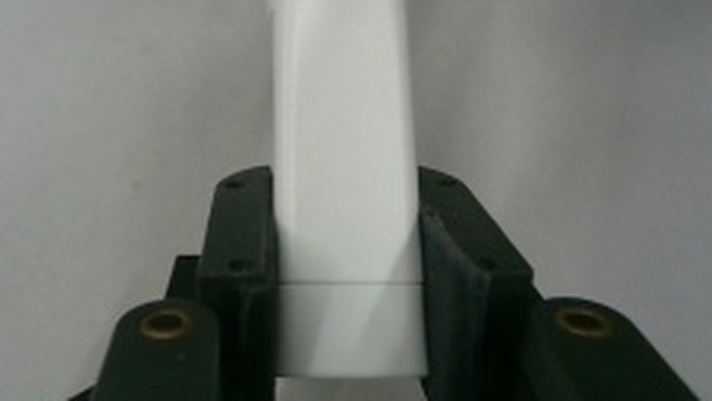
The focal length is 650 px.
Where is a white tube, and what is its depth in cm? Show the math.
Position in the image: (345, 158)
Edge pixels: (278, 100), (411, 95)
Size in the image = sqrt((411 - 278)^2 + (100 - 95)^2) = 133 px
Physical size: about 1.7 cm
Depth = focal length * physical size / size in the image = 650 * 1.7 / 133 = 8.3 cm
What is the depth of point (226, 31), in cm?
17.7
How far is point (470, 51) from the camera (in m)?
0.165
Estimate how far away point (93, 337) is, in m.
0.138
